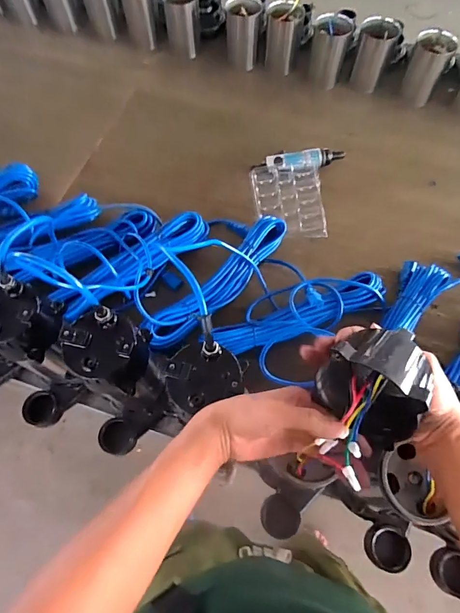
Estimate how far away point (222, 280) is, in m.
0.671
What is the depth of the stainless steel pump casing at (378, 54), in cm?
94.8
